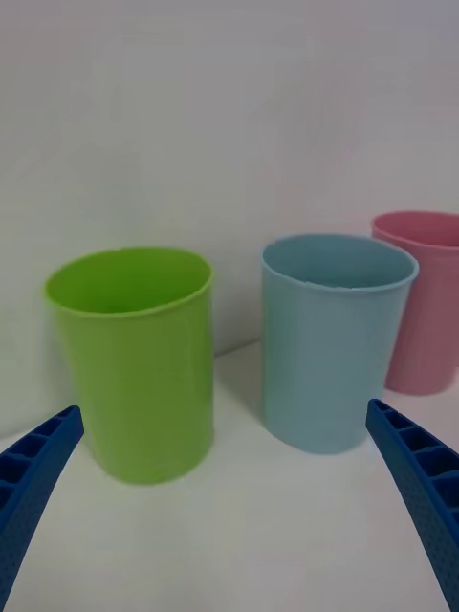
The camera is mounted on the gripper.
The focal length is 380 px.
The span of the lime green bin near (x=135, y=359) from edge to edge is 14.8 centimeters.
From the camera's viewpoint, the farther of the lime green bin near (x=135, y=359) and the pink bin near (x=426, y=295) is the pink bin.
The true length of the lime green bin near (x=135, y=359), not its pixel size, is 26.4 centimeters.
